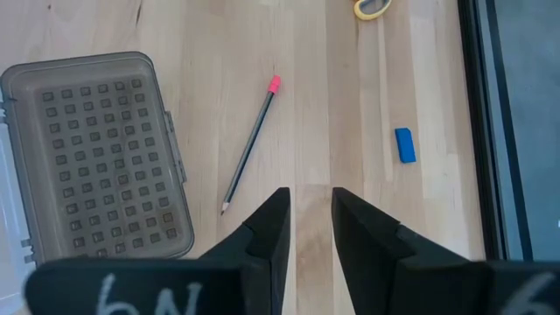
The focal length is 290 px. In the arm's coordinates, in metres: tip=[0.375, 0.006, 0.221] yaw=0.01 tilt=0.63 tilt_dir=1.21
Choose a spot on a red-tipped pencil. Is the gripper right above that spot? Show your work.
Red-tipped pencil: pixel (248, 149)
Where the gripper would land: (236, 215)
Offset right in the picture ~ 0.012 m
Offset up in the picture ~ 0.078 m
Picture right, in the arm's axes = (cos(yaw), sin(yaw)) = (cos(0.01), sin(0.01)) = (1.000, 0.010)
Picture up, in the arm's axes = (-sin(yaw), cos(yaw)) = (-0.010, 1.000)
Move = offset right * picture right + offset up * picture up = 0.012 * (1.000, 0.010) + 0.078 * (-0.010, 1.000) = (0.011, 0.078) m
Target = tip + move = (0.375, 0.006) + (0.011, 0.078) = (0.386, 0.084) m
Distance to move = sqrt(0.011**2 + 0.078**2) = 0.079 m
Lined up (within 0.02 m)? 0.079 >= 0.02, so no
